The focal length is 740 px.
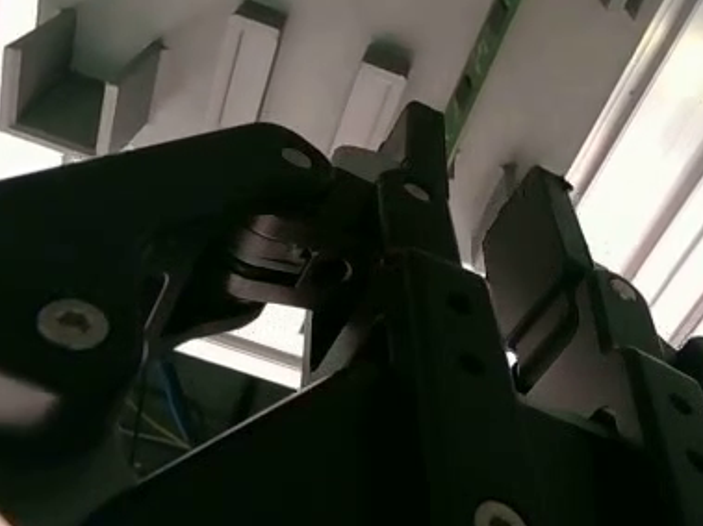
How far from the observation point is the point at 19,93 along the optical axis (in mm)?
254

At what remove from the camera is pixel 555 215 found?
0.446ft

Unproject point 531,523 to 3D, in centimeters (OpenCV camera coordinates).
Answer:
(1.7, 2.4, 6.7)

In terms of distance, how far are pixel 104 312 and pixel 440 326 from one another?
0.036 meters

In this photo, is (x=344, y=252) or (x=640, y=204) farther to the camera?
(x=640, y=204)

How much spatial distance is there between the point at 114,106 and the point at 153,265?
0.175m

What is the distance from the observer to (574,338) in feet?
0.385

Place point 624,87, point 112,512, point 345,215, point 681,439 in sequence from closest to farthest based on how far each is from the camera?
point 112,512
point 681,439
point 345,215
point 624,87

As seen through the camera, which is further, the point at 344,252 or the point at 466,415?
the point at 344,252

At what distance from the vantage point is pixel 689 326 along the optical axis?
12.78 inches

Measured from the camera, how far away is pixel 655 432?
85 mm

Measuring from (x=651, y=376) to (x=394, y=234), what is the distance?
0.040 m

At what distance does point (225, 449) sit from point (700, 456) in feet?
0.178

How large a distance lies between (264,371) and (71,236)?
0.298 metres

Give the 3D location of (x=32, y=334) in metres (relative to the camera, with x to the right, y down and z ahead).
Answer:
(-0.029, 0.006, 0.071)

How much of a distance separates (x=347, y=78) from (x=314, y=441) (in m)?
0.211

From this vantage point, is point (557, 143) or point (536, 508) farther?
point (557, 143)

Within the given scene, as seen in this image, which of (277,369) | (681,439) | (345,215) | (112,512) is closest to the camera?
(112,512)

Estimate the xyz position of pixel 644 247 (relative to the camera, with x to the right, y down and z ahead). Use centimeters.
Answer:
(12.5, -0.7, 30.4)

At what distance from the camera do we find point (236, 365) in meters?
0.375

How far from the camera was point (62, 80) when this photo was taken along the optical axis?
28.1 cm

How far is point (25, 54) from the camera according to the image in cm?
24.9

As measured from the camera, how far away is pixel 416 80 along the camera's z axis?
10.48 inches
